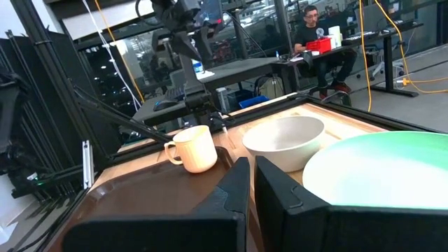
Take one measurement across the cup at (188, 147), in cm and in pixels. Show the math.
Actual size ≈ 10.9 cm
Edge pixels: (183, 130), (197, 172)
Size in the image = √((197 - 183)² + (172 - 130)²) = 44 px
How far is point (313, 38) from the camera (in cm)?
278.0
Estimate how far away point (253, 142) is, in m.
0.52
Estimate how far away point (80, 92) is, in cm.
69.0
